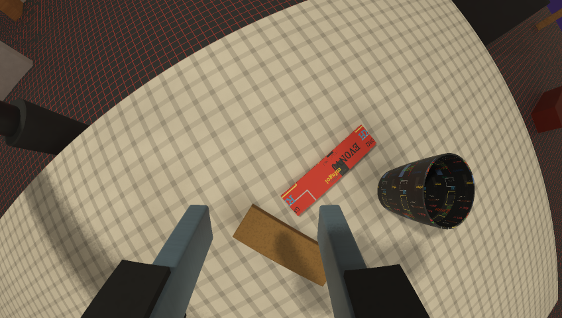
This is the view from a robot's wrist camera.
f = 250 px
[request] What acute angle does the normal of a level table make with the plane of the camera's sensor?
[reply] About 83°
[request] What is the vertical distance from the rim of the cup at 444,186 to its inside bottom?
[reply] About 11.2 cm
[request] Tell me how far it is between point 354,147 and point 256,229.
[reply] About 15.7 cm
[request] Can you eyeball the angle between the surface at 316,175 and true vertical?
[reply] About 90°
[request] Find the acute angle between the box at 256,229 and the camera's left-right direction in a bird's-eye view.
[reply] About 32°
